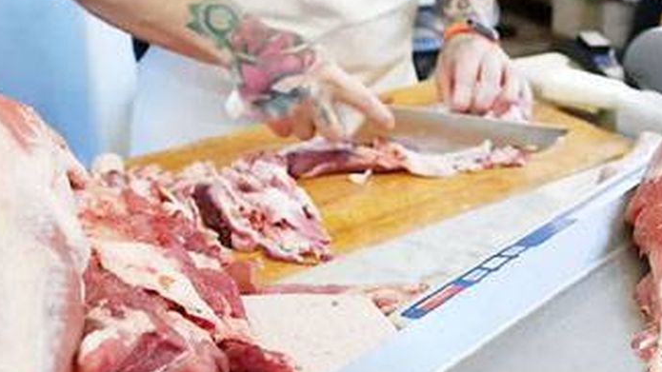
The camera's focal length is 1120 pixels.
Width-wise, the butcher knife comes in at 4 cm.
